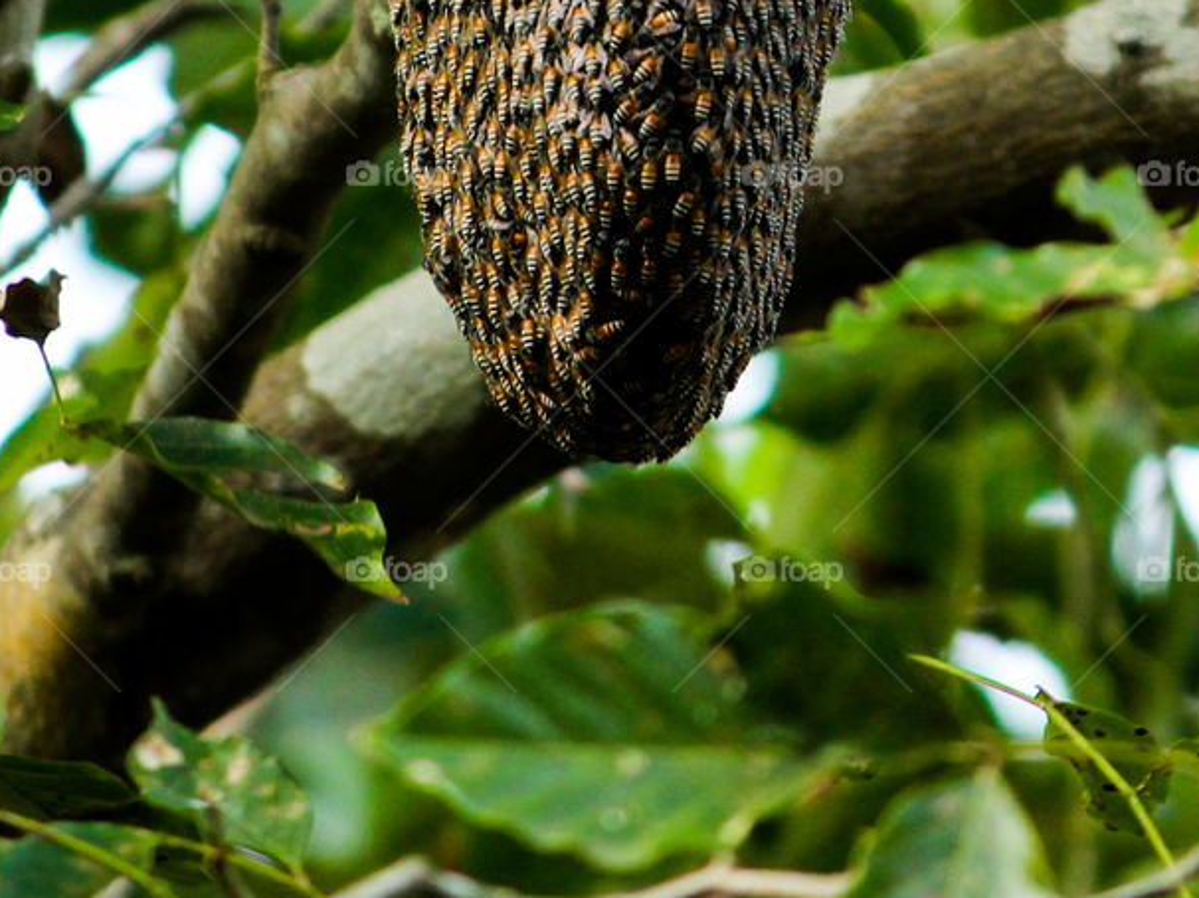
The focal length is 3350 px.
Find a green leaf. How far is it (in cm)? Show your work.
Position in the image: (592, 736)
Opposite edges: (384, 720), (810, 766)
Size in pixels = √((810 − 384)² + (766 − 720)²) = 428 px
Actual size ≈ 11.3 cm
Depth = focal length × actual size ÷ size in pixels = 3350 × 11.3 ÷ 428 = 88.4 cm
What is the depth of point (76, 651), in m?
1.38
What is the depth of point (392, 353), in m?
1.38
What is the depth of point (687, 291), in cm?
102.6
